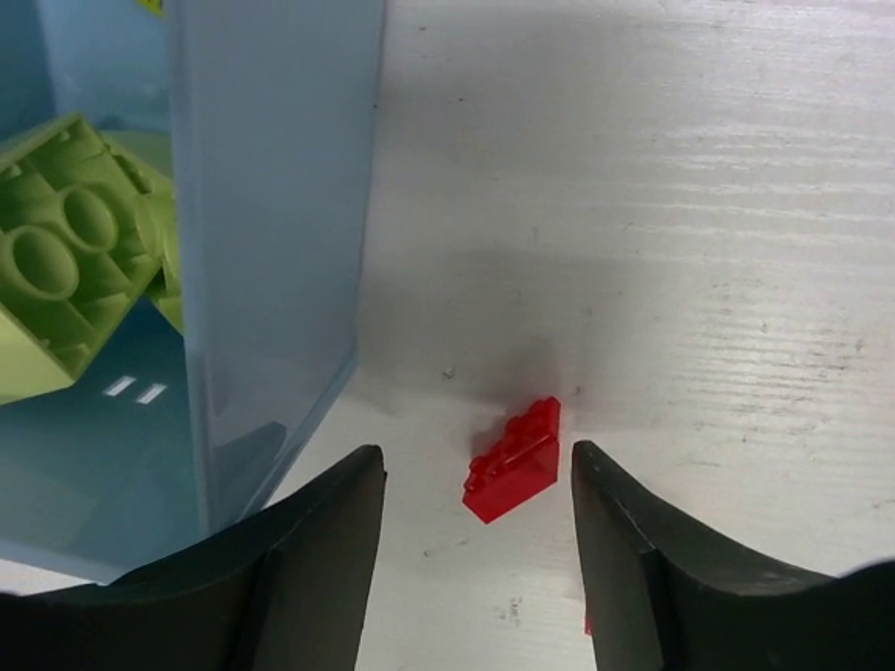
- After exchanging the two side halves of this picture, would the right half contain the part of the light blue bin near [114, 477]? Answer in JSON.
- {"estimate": "yes"}
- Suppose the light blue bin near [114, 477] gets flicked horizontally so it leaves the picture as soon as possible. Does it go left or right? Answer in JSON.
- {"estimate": "left"}
